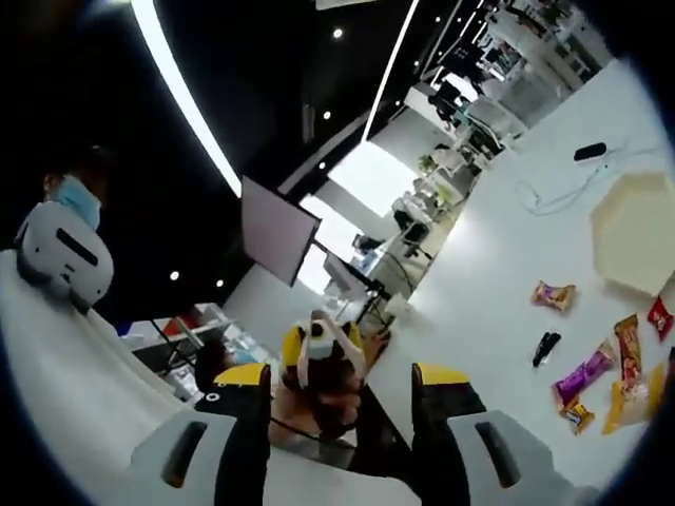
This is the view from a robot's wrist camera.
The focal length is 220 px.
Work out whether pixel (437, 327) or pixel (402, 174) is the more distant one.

pixel (402, 174)

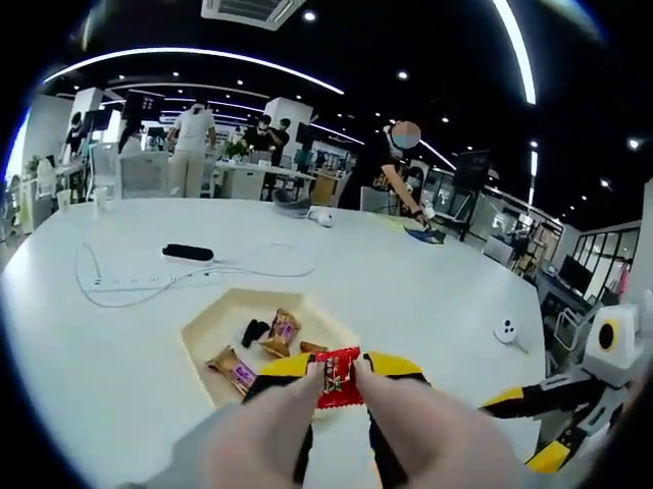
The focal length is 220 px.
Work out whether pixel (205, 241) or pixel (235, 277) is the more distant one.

pixel (205, 241)

